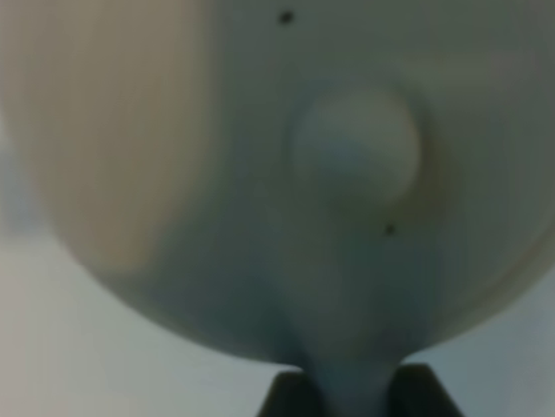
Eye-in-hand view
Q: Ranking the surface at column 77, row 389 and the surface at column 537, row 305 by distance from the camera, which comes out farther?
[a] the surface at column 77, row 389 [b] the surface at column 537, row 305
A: b
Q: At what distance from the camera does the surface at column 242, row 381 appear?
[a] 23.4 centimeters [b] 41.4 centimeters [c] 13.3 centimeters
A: a
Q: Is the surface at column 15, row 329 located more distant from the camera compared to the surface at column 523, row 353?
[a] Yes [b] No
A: b
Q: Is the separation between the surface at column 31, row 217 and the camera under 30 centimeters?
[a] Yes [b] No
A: a
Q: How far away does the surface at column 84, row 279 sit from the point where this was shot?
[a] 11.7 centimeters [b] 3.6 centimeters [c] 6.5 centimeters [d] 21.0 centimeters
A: d
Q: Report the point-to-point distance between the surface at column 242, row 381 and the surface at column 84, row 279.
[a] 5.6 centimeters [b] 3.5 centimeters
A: a
